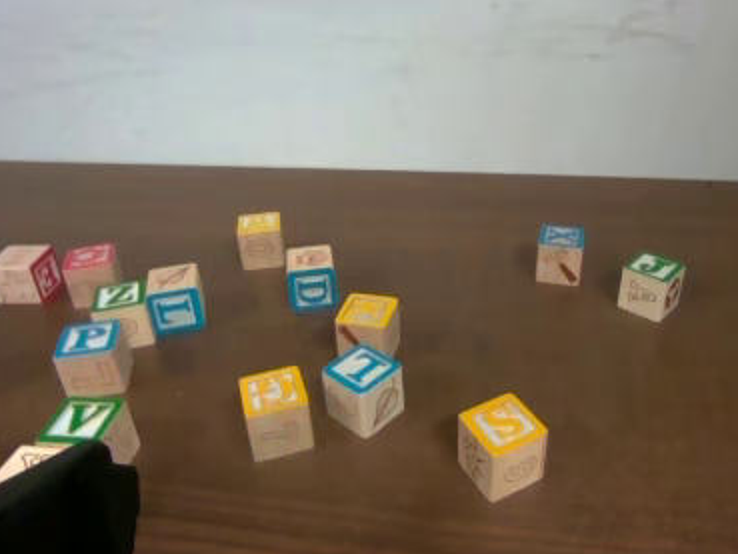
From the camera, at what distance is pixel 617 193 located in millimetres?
578

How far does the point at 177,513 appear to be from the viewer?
31.4 centimetres

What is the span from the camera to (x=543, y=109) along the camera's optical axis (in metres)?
0.588

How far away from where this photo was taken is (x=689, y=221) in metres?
0.525

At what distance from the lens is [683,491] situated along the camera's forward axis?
298mm

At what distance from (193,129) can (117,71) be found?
0.285 ft

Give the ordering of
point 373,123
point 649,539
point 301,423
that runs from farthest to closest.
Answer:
point 373,123 > point 301,423 > point 649,539

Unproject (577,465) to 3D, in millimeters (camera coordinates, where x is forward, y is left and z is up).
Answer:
(317, -103, -93)

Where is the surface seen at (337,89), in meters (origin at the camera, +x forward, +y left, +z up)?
(0.612, 0.029, 0.178)

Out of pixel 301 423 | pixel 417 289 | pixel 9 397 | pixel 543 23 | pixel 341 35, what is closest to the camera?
pixel 301 423

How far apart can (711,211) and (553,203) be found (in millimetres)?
138

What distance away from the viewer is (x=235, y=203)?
59.9 centimetres

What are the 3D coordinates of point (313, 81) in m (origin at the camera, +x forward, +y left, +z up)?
(0.612, 0.052, 0.185)

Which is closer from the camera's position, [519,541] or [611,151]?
[519,541]

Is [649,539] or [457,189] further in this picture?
[457,189]

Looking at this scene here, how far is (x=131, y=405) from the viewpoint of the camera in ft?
1.246

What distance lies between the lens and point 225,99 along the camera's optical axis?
0.637 metres

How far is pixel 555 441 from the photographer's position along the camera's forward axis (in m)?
0.331

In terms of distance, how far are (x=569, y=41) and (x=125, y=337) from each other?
1.412ft

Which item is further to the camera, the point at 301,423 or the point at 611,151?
the point at 611,151

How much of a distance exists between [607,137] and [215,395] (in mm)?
426

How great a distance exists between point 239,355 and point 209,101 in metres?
0.327
